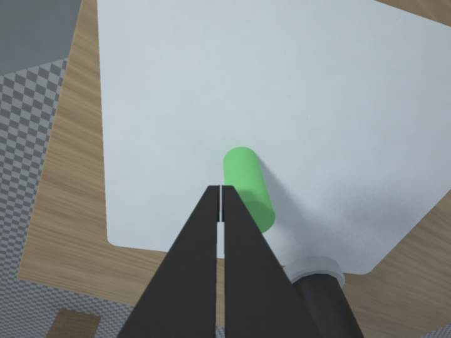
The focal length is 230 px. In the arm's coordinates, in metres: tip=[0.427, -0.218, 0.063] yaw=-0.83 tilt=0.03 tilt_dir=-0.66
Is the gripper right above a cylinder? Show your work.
Cylinder: pixel (249, 184)
Spot straight below the gripper: (218, 131)
Offset right in the picture ≈ 0.022 m
Offset up in the picture ≈ -0.016 m
Picture right, in the arm's axes = (cos(yaw), sin(yaw)) = (cos(-0.83), sin(-0.83)) = (0.675, -0.738)
Picture up, in the arm's axes = (-sin(yaw), cos(yaw)) = (0.738, 0.675)
Move = offset right × picture right + offset up × picture up = 0.022 × (0.675, -0.738) + (-0.016) × (0.738, 0.675) = (0.003, -0.027) m
New position = tip + move = (0.427, -0.218) + (0.003, -0.027) = (0.430, -0.245) m
Distance to move = √(0.003² + (-0.027)²) = 0.027 m
Lined up (within 0.02 m)? 0.027 ≥ 0.02, so no
